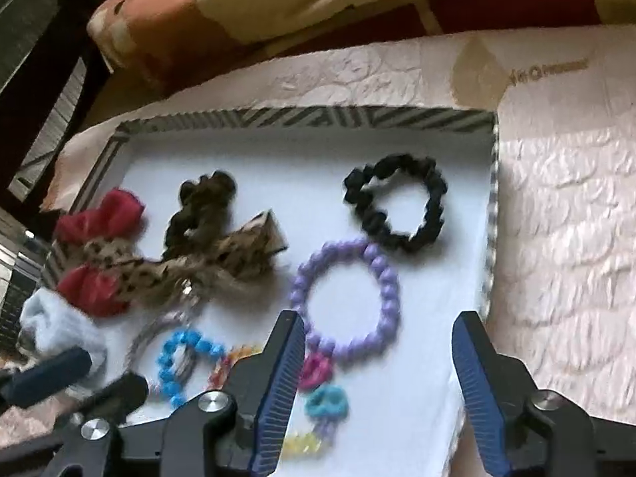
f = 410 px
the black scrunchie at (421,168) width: 5.3 cm.
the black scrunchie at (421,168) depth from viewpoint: 23.5 cm.
